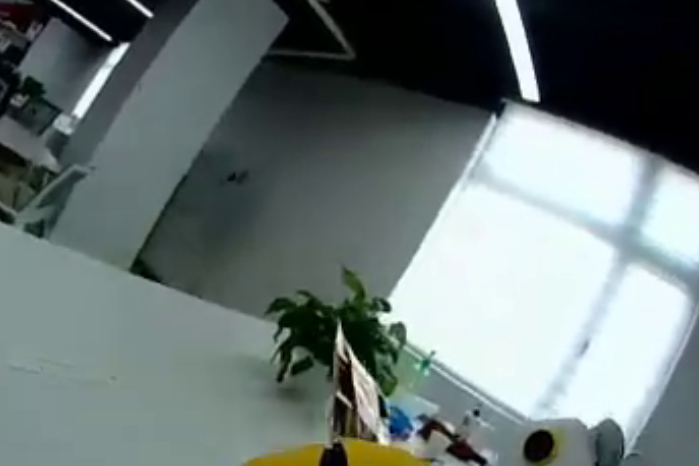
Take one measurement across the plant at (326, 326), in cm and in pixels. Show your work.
Actual size ≈ 37.2 cm
Edges: (278, 321), (405, 336)
Size in the image = √((405 - 278)² + (336 - 321)²) = 128 px
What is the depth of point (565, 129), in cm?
242.7
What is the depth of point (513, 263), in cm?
237.9
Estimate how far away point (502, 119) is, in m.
2.708
